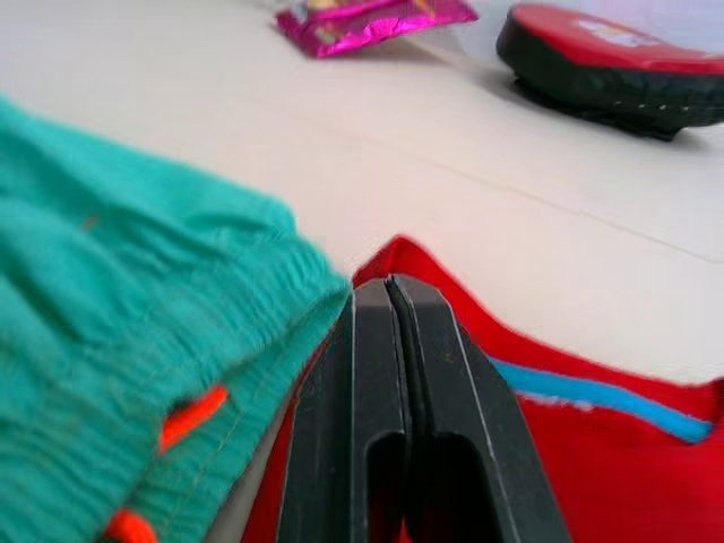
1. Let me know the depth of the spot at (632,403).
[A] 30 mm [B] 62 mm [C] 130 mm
[C]
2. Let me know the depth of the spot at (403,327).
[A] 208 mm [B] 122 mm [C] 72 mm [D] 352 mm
[C]
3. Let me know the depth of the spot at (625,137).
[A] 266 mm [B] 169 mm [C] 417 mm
[C]
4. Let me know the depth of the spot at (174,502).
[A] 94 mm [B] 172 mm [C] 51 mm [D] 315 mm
[A]
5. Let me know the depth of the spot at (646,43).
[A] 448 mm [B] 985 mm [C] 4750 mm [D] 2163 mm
[A]
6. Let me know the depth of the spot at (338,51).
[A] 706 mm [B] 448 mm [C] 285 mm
[B]
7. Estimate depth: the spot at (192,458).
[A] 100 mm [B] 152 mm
[A]
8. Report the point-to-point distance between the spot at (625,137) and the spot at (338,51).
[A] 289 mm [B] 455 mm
[A]
